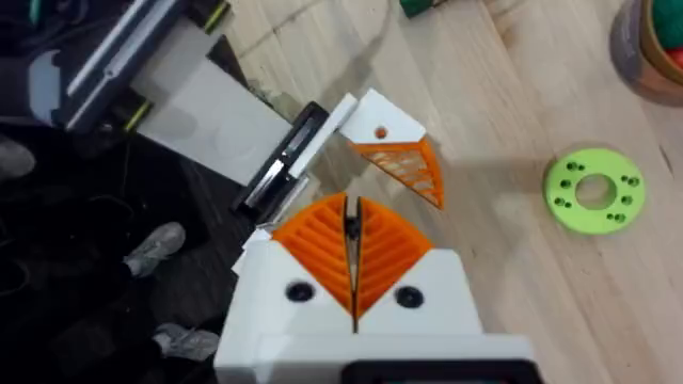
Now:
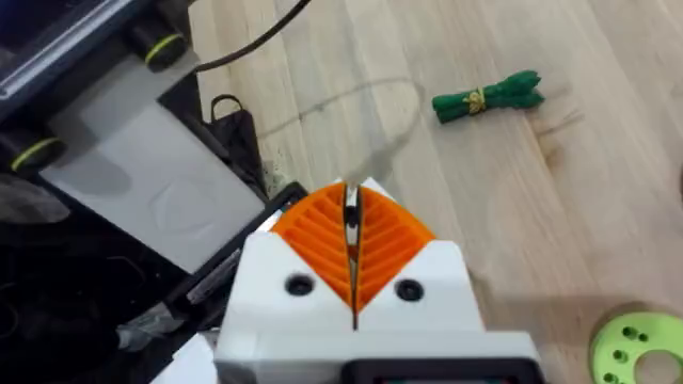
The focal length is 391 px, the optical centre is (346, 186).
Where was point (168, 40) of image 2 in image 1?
[220, 8]
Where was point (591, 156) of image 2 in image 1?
[539, 28]
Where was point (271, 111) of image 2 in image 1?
[244, 29]
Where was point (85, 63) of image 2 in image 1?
[160, 38]
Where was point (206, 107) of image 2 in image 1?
hidden
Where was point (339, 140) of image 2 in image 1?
[317, 48]
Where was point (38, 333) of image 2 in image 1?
[53, 278]
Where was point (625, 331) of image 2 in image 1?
[569, 165]
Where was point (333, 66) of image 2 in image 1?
out of view
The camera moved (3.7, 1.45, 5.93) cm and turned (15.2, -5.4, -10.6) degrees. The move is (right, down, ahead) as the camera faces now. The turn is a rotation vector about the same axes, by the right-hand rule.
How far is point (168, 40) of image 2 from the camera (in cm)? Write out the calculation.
Same point in image 1: (220, 8)
Lens distortion: small
Corrected for the turn = (220, 8) rotated by (-15.2, 5.4, 10.6) degrees = (290, 110)
Parallax in x = 290 - 168 = 122 px
Pixels from centre = 290 - 346 = -56 px
Depth = (focal length · move right - pixels from centre · move ahead) / parallax = (391 · 3.7 - (-56) · 5.93) / 122 = (1446.7 - (-332.08)) / 122 = 1778.78 / 122 = 14.6 cm
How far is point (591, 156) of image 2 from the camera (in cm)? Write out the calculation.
Same point in image 1: (539, 28)
Lens distortion: small
Corrected for the turn = (539, 28) rotated by (-15.2, 5.4, 10.6) degrees = (591, 174)
Parallax in y = 174 - 156 = 18 px
Pixels from centre = 174 - 186 = -12 px
Depth = (focal length · move down - pixels from centre · move ahead) / parallax = (391 · 1.45 - (-12) · 5.93) / 18 = (566.95 - (-71.16)) / 18 = 638.11 / 18 = 35.5 cm
